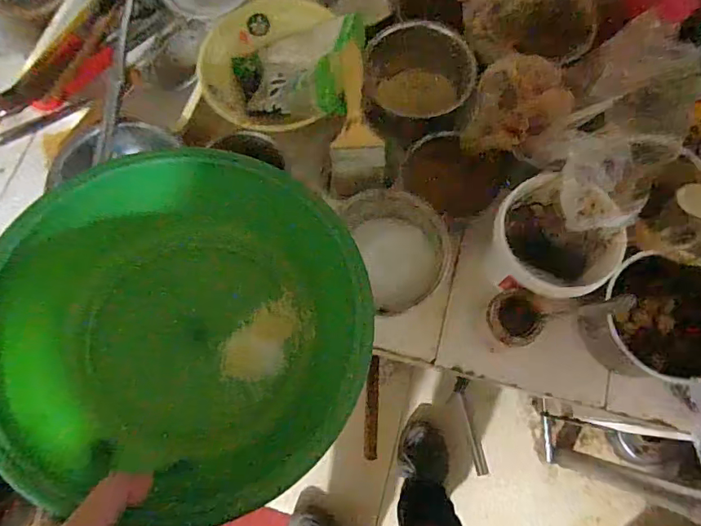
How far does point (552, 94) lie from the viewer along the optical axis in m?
0.537

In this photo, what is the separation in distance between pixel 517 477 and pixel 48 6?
125.4cm

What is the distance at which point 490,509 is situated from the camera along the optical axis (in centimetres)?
112.2

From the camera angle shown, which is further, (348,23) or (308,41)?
(308,41)

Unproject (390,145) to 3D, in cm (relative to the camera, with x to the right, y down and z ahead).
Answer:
(5.0, -14.5, 58.8)

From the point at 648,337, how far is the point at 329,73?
1.534ft

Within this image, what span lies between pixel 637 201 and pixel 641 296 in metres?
0.113

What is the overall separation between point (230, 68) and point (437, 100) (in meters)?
0.275

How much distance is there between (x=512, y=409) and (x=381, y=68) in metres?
0.915

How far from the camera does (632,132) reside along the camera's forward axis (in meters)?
0.514

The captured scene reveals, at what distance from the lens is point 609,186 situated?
0.489m

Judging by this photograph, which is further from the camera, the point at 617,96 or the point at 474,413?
the point at 474,413

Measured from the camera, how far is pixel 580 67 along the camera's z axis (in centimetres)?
53.4

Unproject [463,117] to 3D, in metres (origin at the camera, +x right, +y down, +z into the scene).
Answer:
(0.136, -0.175, 0.570)

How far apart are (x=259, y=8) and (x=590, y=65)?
0.424 m

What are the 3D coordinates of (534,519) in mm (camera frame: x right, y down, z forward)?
(423, 581, 1113)

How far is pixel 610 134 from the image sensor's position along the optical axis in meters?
0.514

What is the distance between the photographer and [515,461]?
1.156m

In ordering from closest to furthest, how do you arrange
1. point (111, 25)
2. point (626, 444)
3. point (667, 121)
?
point (667, 121) → point (111, 25) → point (626, 444)

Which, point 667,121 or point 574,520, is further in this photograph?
point 574,520

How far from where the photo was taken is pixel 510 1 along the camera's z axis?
56.8 centimetres

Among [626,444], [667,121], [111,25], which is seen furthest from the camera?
[626,444]

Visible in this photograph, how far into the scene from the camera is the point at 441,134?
1.901 ft
